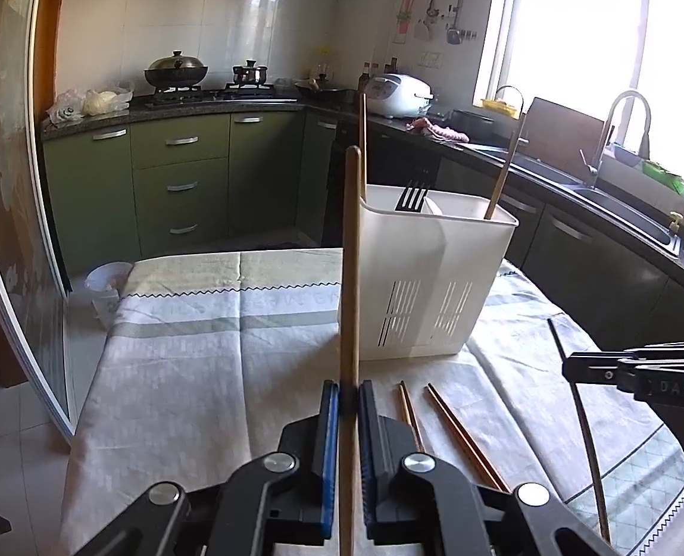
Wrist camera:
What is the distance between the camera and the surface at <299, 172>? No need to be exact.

1.9 m

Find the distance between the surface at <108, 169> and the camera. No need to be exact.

1.3 m

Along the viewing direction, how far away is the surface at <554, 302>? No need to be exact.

0.9 m

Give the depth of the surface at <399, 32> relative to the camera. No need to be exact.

1.7 m

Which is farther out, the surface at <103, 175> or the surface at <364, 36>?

the surface at <364, 36>

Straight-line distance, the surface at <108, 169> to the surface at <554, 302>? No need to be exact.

1.7 m

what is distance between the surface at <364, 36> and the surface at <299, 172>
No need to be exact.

1.0 m

